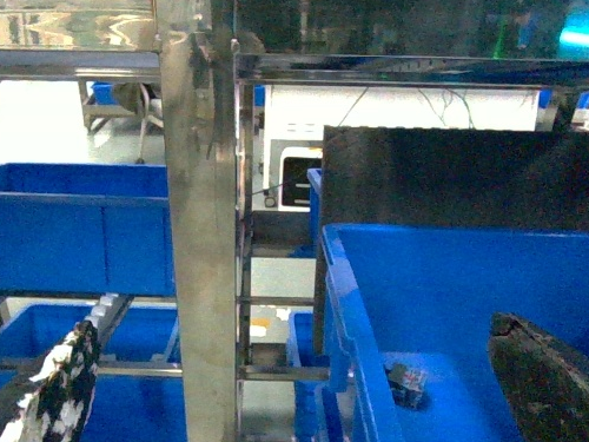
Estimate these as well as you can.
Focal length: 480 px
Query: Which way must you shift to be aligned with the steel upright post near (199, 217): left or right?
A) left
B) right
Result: A
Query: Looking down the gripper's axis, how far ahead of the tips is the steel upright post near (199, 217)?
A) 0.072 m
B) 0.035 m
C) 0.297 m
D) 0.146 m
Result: D
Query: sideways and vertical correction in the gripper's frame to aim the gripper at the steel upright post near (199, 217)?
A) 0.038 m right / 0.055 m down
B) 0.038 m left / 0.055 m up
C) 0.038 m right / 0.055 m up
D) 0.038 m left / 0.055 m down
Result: D
